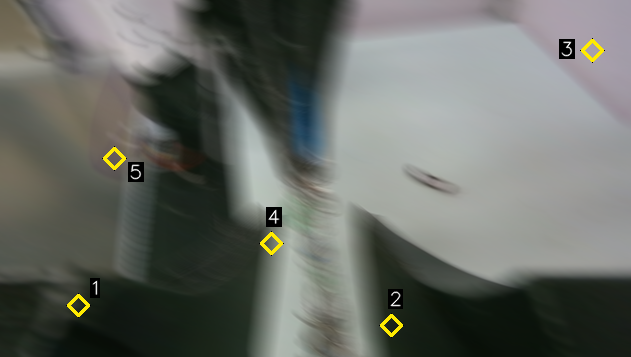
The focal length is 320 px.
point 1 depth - 3.3 cm
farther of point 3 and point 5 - point 3
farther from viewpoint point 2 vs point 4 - point 4
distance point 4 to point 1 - 10.6 cm
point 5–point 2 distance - 56.4 cm
